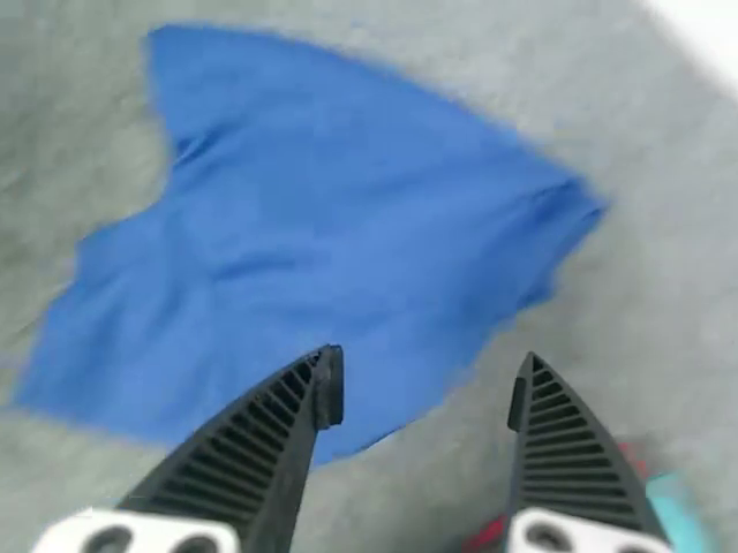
**closer one? the blue shirt @ <323, 219> / the point at <313, 392>**
point at <313, 392>

**Estimate the camera's range to the point at <535, 232>. (Unit: inches) Just the number.**
12

**Distance of the point at <603, 31> from the lens in inches? Just the number.**
12

**Which sits closer to the camera, the point at <572, 482> or the point at <472, 466>, in this frame?**
point at <572, 482>

**What depth would a depth sensor at the camera report for the point at <238, 265> in inches? Just the number.**
11

